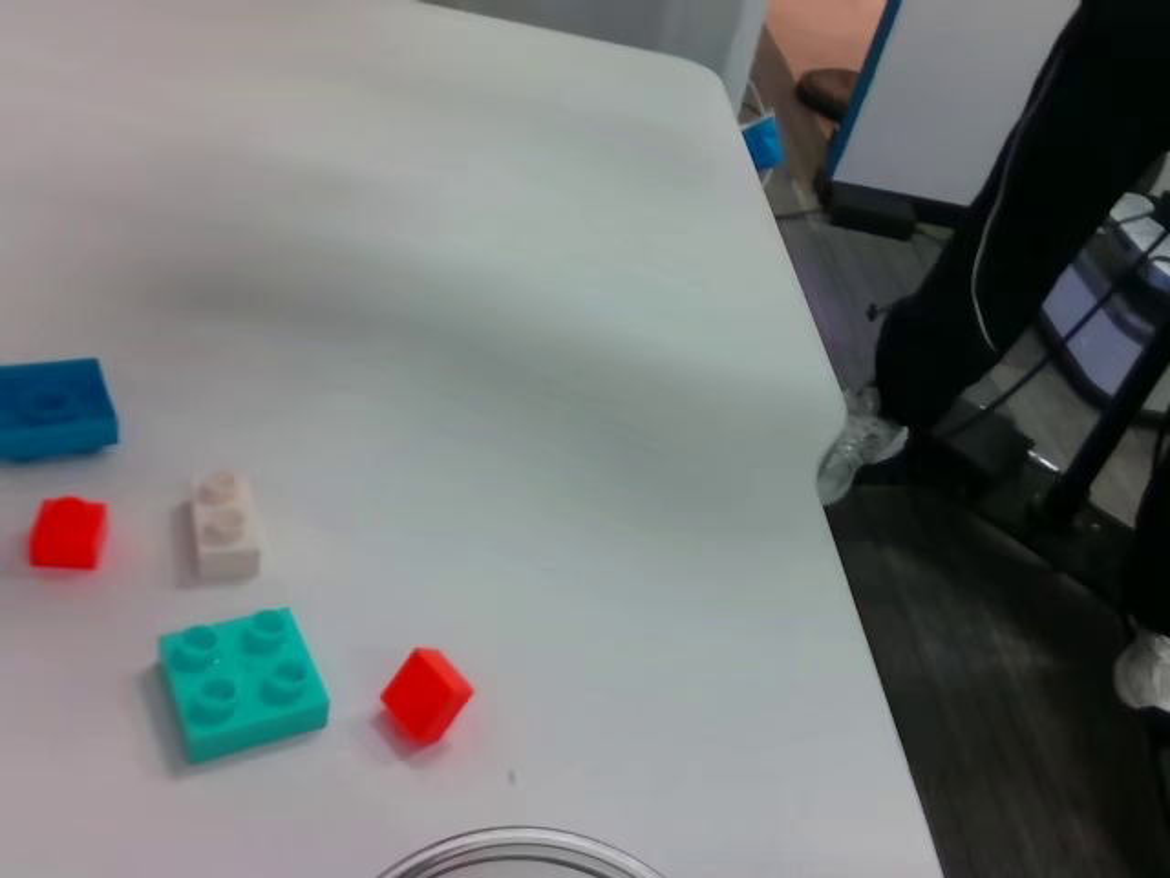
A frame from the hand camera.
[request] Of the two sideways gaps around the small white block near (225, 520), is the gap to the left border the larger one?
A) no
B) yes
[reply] A
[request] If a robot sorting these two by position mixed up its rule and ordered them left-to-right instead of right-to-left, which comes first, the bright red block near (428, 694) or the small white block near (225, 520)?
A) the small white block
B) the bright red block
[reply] A
